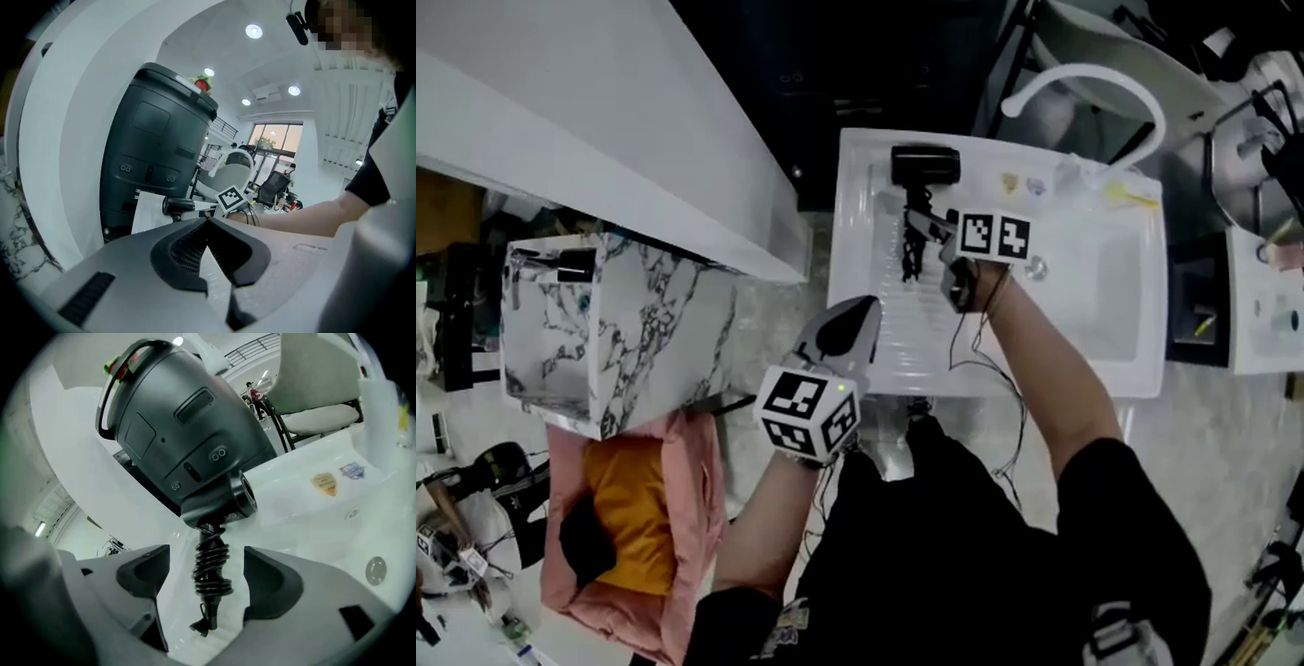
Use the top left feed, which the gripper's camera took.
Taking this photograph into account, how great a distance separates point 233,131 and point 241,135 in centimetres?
63.2

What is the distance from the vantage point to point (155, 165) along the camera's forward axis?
46.0 cm

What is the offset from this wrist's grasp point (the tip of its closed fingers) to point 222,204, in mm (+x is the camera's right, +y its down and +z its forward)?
(26, 38, 120)

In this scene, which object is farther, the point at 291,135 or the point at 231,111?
the point at 231,111

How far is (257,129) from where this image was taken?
5.859 metres

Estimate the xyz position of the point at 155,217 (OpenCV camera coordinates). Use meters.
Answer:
(-0.184, 0.177, 0.298)

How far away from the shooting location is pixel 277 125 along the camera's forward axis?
4.720 meters

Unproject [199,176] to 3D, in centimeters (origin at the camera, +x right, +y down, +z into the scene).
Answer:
(-7.5, 7.9, 87.4)

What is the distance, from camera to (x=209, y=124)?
594 millimetres

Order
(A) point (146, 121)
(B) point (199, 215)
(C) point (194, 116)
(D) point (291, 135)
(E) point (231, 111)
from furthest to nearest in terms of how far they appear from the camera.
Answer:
(E) point (231, 111)
(D) point (291, 135)
(C) point (194, 116)
(A) point (146, 121)
(B) point (199, 215)

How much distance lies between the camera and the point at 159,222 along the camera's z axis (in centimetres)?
29.0

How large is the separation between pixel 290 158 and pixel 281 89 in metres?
3.264

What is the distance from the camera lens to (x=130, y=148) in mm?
375

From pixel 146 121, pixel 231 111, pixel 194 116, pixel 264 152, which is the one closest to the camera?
pixel 146 121

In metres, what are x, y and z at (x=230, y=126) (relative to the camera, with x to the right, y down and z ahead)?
(1.567, -2.788, 6.344)

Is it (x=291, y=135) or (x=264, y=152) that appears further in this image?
(x=264, y=152)

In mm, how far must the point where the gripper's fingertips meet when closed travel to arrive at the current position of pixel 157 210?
319

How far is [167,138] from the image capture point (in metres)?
0.453

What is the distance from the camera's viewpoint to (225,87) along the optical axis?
4447 mm

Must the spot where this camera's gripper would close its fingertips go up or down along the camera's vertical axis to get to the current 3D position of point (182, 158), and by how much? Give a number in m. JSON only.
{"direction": "up", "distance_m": 0.099}

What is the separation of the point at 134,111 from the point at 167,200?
0.407m

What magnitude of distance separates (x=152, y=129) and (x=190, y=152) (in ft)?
0.768

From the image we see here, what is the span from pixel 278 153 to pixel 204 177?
5291 millimetres

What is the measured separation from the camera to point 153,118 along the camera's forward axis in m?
0.390

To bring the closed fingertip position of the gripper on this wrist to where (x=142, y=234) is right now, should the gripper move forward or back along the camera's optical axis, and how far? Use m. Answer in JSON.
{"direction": "back", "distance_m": 0.049}

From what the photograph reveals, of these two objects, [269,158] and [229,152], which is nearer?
[229,152]

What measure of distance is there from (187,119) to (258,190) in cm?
156.7
